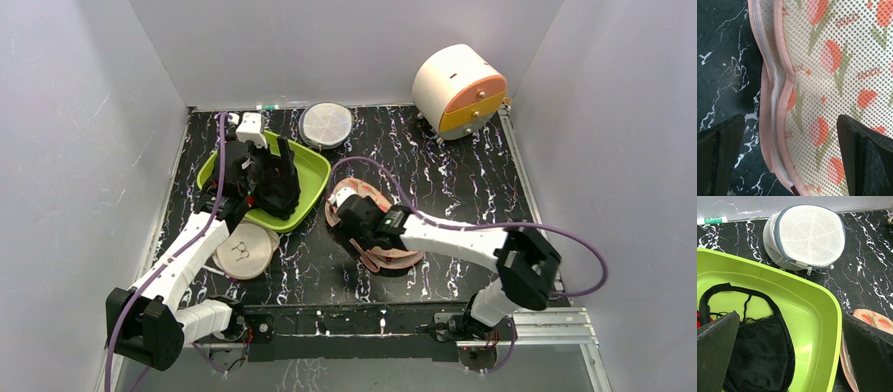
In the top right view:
* **forward TCP travel left to the laundry bag at pixel (849, 57):** 5 cm
* **lateral correction for the laundry bag at pixel (849, 57):** 5 cm to the right
